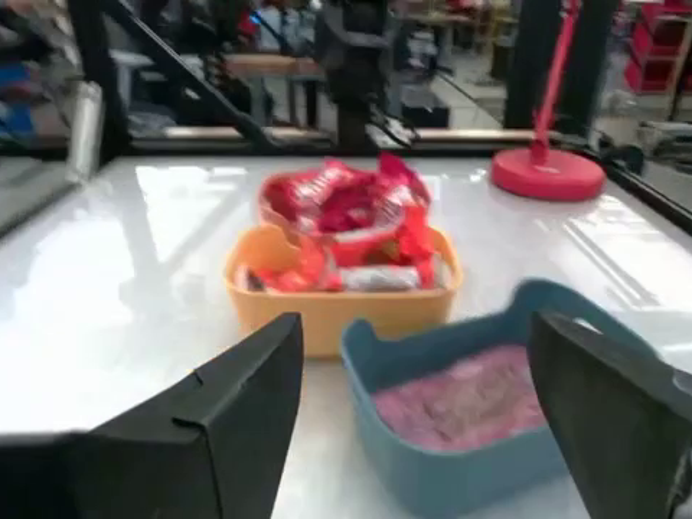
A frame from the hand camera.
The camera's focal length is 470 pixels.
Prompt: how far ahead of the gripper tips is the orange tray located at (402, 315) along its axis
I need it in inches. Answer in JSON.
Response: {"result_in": 6.4}

